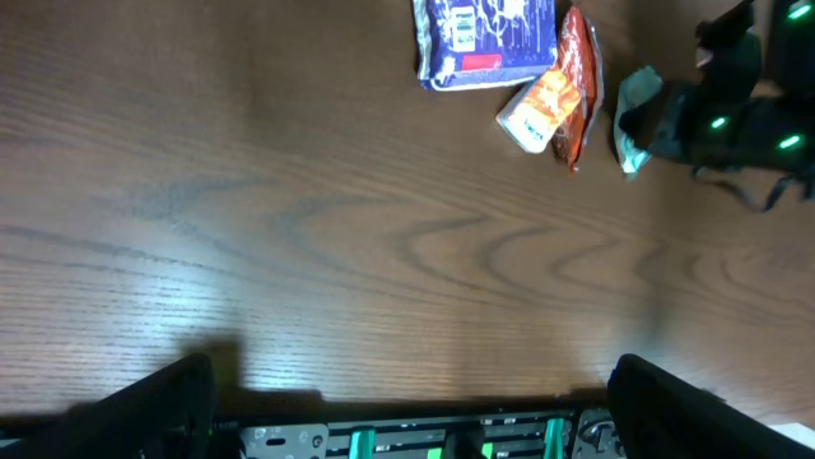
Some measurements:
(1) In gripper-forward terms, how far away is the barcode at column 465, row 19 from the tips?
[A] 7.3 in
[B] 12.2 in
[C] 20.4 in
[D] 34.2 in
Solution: [B] 12.2 in
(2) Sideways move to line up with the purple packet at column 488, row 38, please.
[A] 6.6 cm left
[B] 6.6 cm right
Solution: [B] 6.6 cm right
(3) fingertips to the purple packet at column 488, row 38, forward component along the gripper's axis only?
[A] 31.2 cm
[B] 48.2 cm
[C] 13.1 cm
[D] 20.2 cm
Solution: [A] 31.2 cm
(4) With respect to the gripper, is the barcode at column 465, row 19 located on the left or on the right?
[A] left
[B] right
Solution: [B] right
